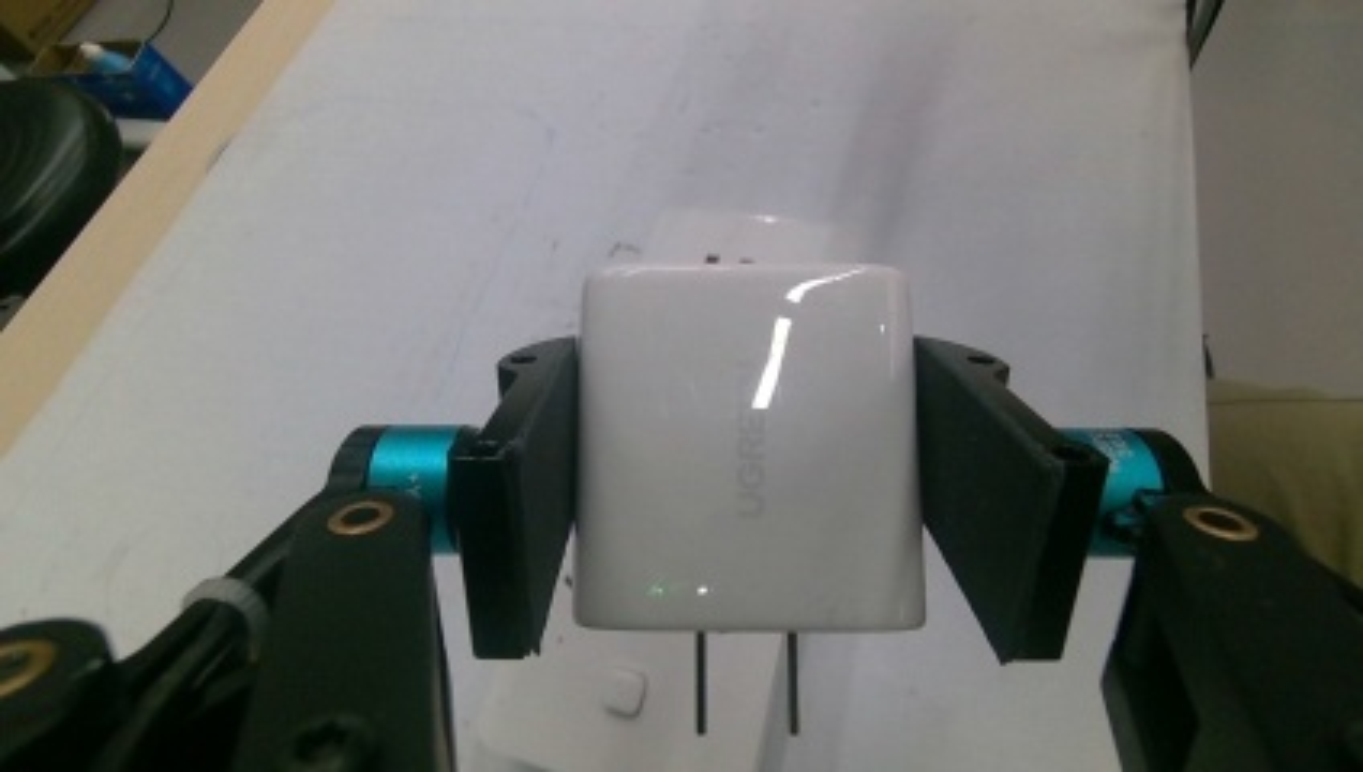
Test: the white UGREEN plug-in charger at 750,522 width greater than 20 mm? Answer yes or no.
Yes.
